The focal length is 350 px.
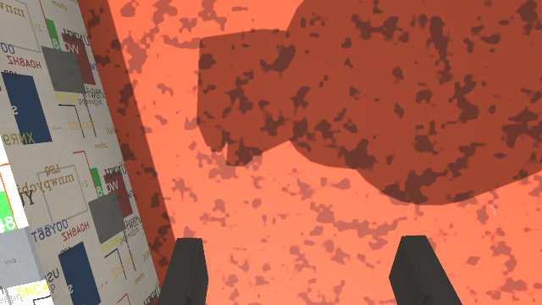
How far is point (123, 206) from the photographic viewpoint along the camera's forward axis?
0.15 m

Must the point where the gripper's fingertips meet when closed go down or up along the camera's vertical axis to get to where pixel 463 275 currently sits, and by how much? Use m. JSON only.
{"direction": "down", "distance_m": 0.019}

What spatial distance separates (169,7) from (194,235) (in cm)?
9.9

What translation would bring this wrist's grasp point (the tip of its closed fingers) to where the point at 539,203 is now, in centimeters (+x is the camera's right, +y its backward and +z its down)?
(9.8, -3.2, -1.2)

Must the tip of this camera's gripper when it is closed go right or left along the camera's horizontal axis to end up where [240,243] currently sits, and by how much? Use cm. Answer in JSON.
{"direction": "left", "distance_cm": 2.2}

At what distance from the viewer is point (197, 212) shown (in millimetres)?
157

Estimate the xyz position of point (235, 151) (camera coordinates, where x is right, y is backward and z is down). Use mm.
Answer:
(-15, -152, -1)

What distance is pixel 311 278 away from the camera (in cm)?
15.5

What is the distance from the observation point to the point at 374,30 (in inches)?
5.54

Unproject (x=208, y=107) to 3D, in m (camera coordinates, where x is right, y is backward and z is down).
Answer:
(-0.027, -0.151, -0.019)

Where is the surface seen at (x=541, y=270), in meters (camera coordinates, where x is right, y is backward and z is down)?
(0.110, -0.144, 0.048)

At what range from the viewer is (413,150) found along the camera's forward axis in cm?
14.4

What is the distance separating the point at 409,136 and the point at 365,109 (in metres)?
0.02

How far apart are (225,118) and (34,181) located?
72 millimetres

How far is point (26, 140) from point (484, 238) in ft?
0.56

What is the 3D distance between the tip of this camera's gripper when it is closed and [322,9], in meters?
0.10

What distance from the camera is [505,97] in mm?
138

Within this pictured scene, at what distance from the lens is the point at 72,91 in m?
0.13

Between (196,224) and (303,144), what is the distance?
59 mm

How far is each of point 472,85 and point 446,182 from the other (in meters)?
0.04

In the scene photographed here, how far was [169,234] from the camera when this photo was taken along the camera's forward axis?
159mm

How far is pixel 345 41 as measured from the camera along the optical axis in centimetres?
14.2
